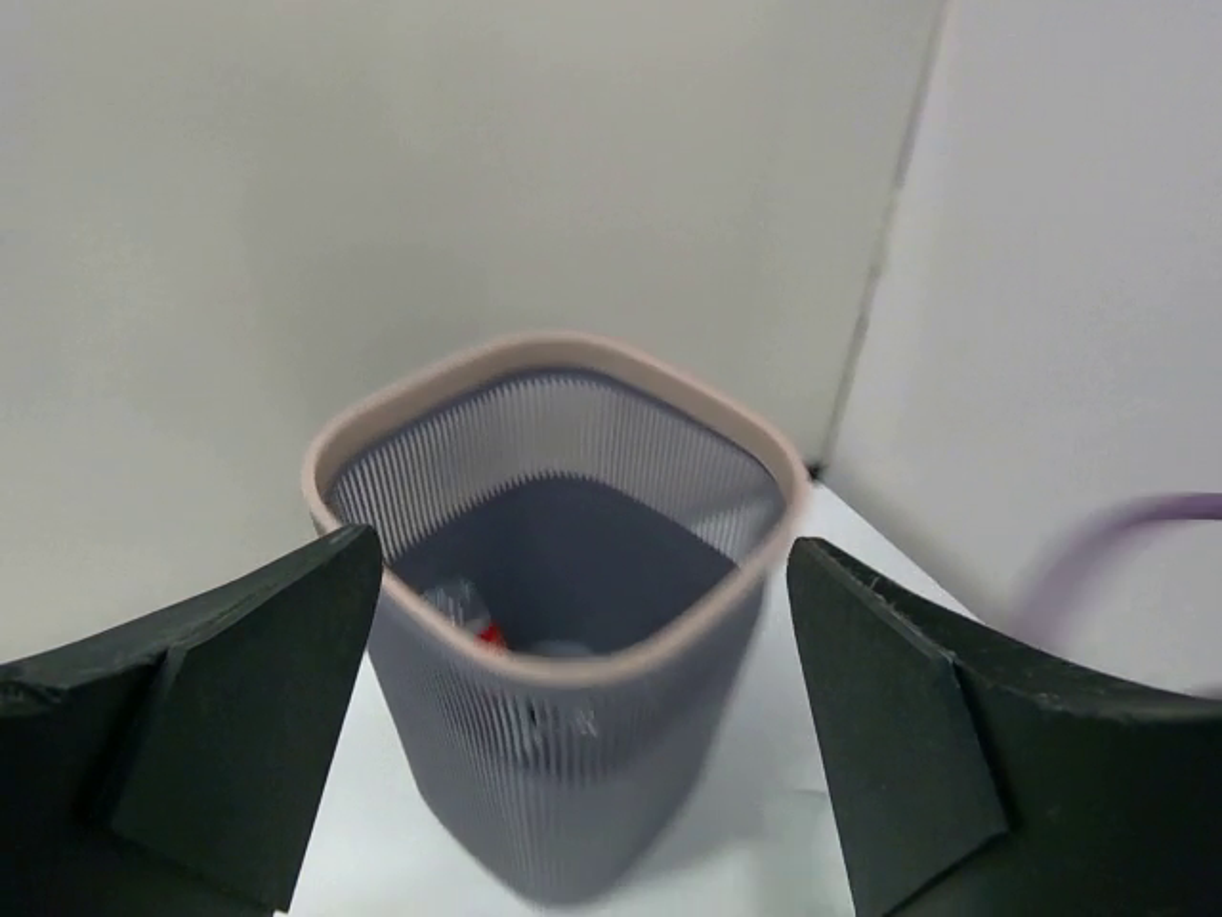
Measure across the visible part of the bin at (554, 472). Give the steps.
Real size ≈ 35.8 cm
Opposite edges: (499, 342), (680, 804)
Size in pixels = sqrt((680 - 499)^2 + (804 - 342)^2) = 496 px
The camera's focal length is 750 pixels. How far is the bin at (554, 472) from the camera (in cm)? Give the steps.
Depth = focal length * real size / size in pixels = 750 * 35.8 / 496 = 54.1 cm
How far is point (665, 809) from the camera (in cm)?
53.3
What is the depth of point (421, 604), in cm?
34.9
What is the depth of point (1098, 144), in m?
0.574
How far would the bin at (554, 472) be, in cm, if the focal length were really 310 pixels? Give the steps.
Depth = focal length * real size / size in pixels = 310 * 35.8 / 496 = 22.4 cm
